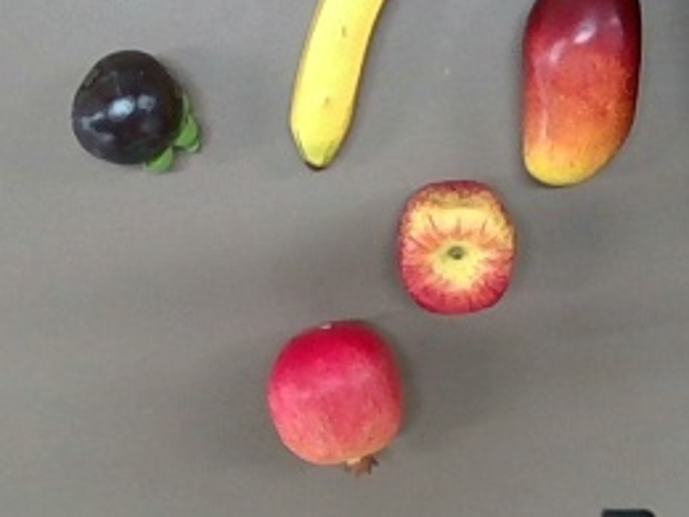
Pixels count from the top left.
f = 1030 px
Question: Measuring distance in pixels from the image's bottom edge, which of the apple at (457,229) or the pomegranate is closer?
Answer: the pomegranate

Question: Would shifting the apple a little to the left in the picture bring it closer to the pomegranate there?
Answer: yes

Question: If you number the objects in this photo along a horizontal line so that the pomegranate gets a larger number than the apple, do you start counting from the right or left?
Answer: right

